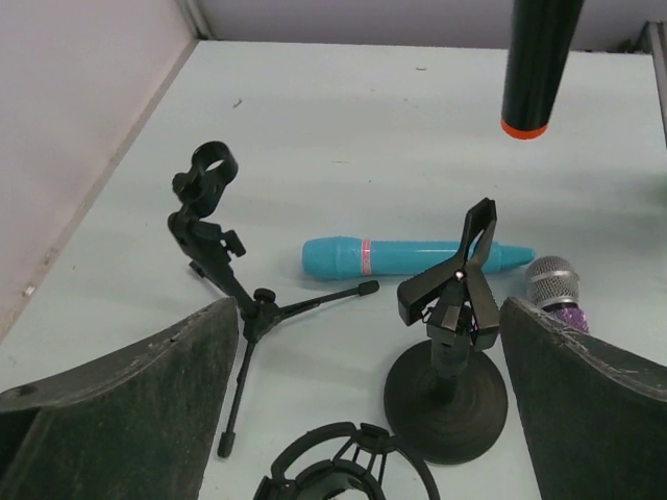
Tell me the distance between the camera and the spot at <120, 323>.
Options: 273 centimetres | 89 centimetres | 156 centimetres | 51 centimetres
51 centimetres
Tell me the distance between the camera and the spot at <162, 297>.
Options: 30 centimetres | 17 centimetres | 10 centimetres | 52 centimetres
52 centimetres
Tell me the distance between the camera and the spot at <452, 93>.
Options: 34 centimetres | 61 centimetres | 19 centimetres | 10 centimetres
61 centimetres
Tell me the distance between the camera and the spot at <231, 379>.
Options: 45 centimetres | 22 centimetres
45 centimetres
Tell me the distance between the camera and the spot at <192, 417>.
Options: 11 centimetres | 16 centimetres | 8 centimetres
11 centimetres
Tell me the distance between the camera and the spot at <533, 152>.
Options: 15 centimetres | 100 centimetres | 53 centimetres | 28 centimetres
53 centimetres
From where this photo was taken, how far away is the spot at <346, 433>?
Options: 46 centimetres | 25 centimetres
25 centimetres
